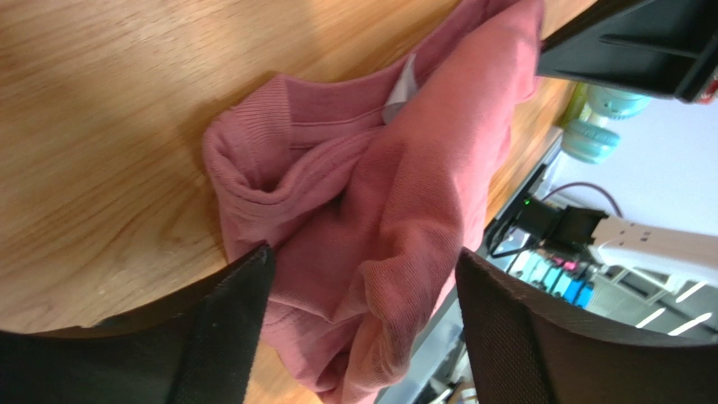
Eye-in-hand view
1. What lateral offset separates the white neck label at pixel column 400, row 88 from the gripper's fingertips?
1.6 cm right
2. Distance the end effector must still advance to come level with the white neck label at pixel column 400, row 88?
6.3 cm
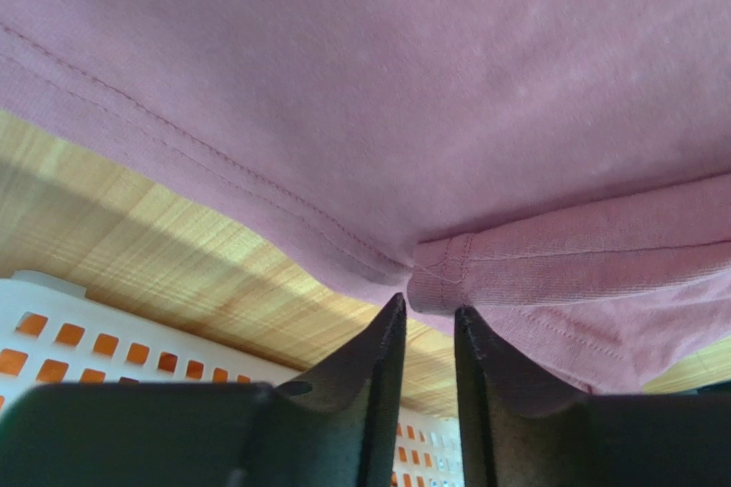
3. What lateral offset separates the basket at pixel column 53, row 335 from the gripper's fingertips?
11.9 cm left
